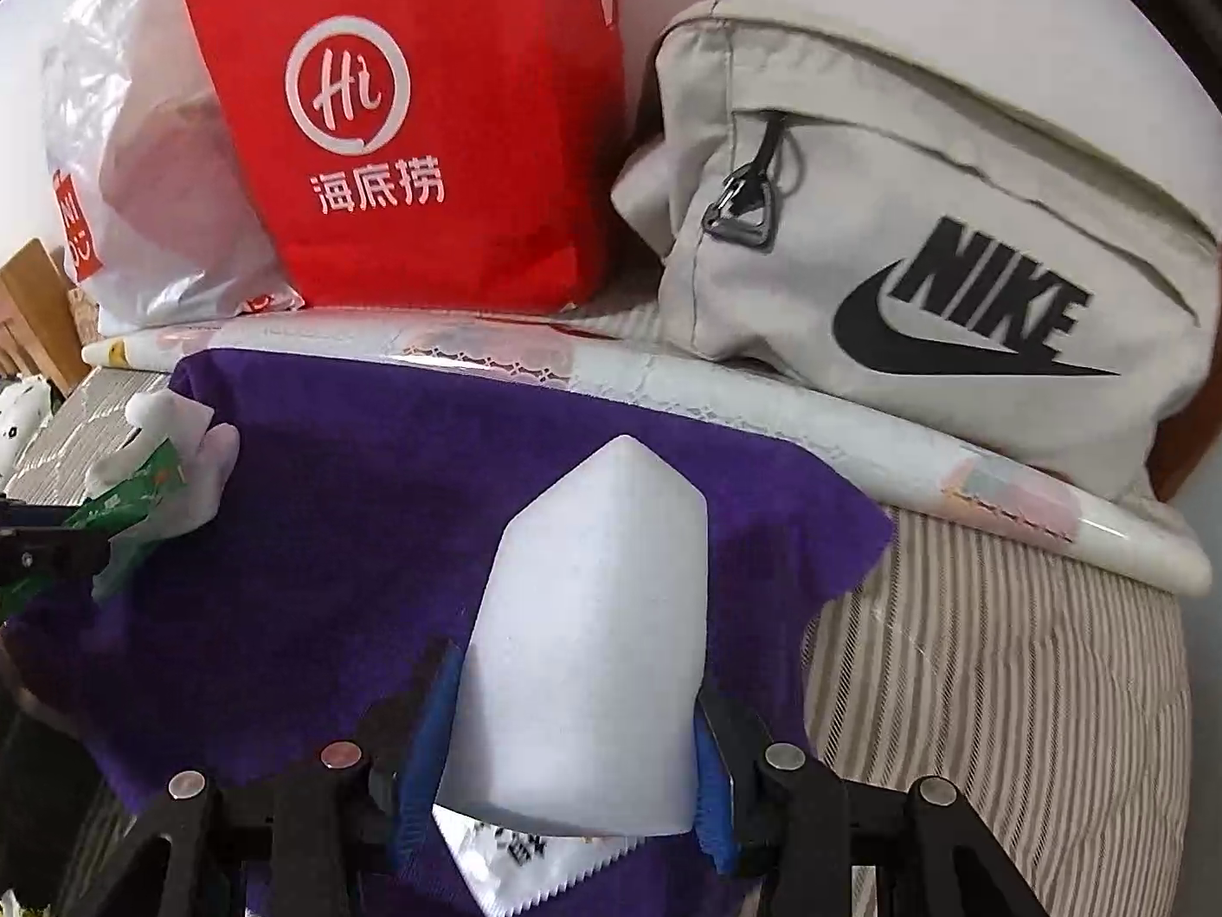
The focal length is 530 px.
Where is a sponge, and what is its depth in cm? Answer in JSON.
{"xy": [588, 666], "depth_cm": 9.6}
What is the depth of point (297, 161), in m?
0.238
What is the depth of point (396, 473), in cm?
23.2
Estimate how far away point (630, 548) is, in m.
0.110
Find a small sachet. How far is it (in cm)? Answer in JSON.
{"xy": [527, 874], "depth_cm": 12.9}
